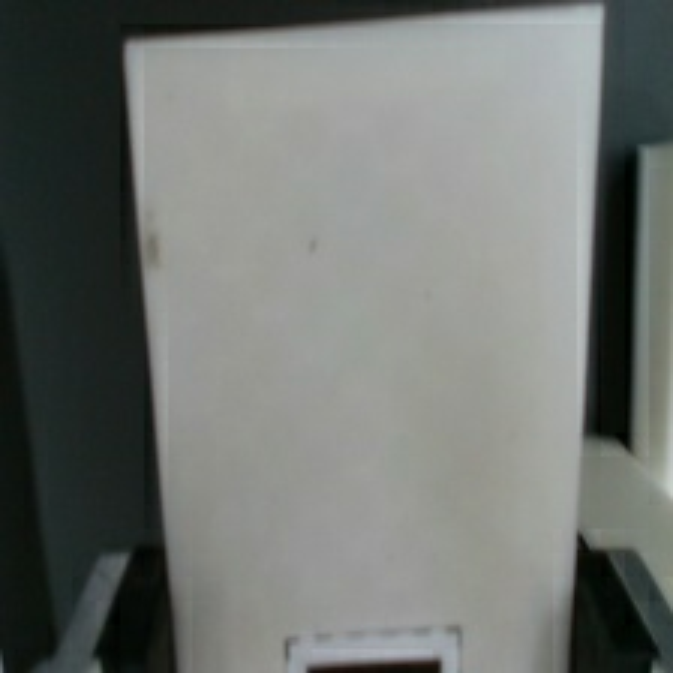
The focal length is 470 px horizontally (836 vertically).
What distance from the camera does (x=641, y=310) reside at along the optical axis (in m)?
0.240

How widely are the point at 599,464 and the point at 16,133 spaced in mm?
301

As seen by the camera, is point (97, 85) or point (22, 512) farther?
point (22, 512)

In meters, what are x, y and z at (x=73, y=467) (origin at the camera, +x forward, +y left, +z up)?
(0.253, 0.142, -0.041)

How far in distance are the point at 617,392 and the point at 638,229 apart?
48 mm

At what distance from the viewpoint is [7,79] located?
0.228 metres

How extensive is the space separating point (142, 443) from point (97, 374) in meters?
0.030

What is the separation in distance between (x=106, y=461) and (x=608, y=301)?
26.5 centimetres

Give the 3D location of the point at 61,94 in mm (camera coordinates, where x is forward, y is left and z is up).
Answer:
(229, 134, 64)

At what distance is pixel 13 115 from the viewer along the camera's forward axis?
23.0 centimetres

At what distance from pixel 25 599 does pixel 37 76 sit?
0.159m

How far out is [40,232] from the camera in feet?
0.778

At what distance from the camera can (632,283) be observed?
0.793 feet

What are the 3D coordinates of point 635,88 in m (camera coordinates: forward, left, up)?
(0.230, -0.142, 0.066)

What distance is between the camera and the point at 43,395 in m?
0.248

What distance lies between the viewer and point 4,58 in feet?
0.742

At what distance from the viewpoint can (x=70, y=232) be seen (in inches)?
9.34

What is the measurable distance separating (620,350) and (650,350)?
1.4 centimetres

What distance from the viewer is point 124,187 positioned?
0.770ft
